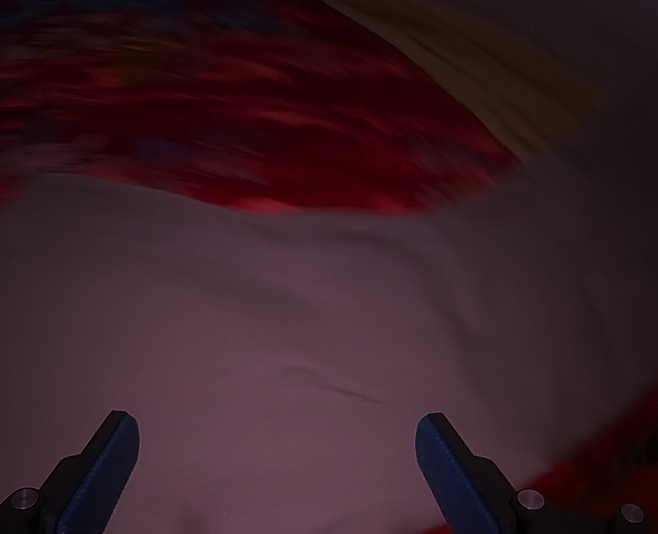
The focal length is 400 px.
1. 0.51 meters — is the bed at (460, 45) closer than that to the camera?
no
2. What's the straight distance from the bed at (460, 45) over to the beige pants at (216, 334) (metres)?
0.906 meters
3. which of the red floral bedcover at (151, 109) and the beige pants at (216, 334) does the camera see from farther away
the red floral bedcover
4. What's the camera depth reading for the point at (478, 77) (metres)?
0.756 meters
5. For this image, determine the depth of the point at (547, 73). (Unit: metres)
0.693 meters
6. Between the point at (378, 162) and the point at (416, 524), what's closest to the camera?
the point at (416, 524)
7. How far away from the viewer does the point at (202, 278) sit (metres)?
0.236 meters
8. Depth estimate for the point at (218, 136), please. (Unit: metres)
0.361 meters
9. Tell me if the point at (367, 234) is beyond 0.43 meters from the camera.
no
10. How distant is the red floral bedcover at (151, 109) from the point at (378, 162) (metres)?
0.244 meters
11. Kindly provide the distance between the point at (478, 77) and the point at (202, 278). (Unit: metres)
0.785 meters
